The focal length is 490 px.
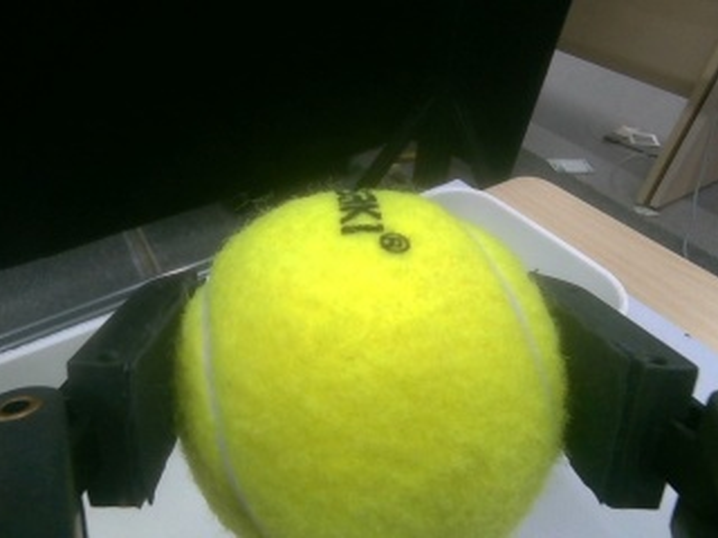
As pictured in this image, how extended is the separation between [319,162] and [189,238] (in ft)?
1.403

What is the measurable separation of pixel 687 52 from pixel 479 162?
622mm

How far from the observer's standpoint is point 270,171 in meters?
1.291

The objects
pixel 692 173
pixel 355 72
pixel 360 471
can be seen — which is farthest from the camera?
pixel 692 173

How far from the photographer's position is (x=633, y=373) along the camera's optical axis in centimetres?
6.9

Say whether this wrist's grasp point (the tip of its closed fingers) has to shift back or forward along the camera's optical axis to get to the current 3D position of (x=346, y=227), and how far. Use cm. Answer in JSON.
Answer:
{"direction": "back", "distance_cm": 5.3}

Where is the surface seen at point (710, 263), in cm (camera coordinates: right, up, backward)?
(97.2, 1.6, -144.7)

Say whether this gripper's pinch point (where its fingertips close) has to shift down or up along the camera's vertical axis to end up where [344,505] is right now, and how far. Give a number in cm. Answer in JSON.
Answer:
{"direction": "down", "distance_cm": 1.9}

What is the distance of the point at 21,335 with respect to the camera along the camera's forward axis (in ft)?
3.512

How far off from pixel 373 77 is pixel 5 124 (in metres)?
0.837

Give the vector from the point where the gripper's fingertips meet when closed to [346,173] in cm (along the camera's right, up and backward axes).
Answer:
(-4.1, 31.5, -146.8)

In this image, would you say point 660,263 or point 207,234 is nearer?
point 660,263

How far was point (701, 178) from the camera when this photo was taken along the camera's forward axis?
1.652m

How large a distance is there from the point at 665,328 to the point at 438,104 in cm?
118.7

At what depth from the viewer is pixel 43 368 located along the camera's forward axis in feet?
0.524

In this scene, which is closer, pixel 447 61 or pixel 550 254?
pixel 550 254

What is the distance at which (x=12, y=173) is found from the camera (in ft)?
2.980

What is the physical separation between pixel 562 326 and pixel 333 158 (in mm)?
1346

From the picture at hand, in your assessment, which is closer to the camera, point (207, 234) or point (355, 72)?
point (355, 72)

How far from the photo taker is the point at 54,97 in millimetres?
862

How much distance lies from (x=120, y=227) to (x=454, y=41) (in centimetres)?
95.9

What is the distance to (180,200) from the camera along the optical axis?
3.916 feet

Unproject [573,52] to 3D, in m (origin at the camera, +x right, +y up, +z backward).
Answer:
(0.701, 0.715, -1.671)

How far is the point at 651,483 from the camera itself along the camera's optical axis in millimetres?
73

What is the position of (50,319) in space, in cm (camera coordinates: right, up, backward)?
(-74.6, -12.2, -111.1)

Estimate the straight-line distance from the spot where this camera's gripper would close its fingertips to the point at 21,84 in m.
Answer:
0.985

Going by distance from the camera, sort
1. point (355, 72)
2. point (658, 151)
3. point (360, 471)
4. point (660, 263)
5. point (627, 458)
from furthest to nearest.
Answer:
1. point (658, 151)
2. point (355, 72)
3. point (660, 263)
4. point (627, 458)
5. point (360, 471)
